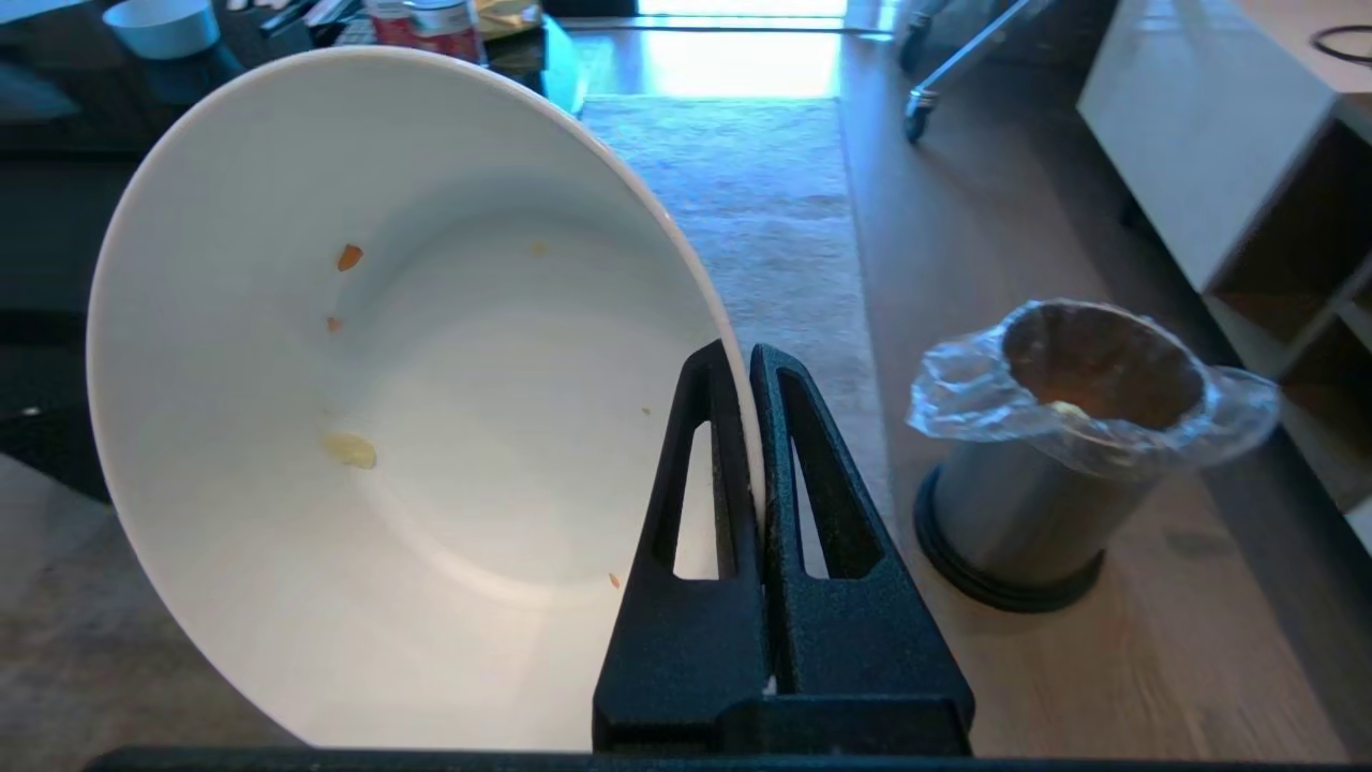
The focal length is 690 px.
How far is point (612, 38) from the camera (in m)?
1.957
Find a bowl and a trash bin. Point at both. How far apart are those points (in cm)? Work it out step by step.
Bowl: at (174, 35), depth ≈ 86.4 cm
Trash bin: at (1026, 405), depth ≈ 65.5 cm
Gap in the image plane ≈ 107.4 cm
Depth gap = 86.4 - 65.5 = 20.9 cm
Distance = sqrt(gap in the image plane^2 + depth gap^2) = sqrt(107.4^2 + 20.9^2) = 109.4 cm
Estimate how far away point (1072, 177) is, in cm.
142.9
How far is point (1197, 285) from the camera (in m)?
1.084
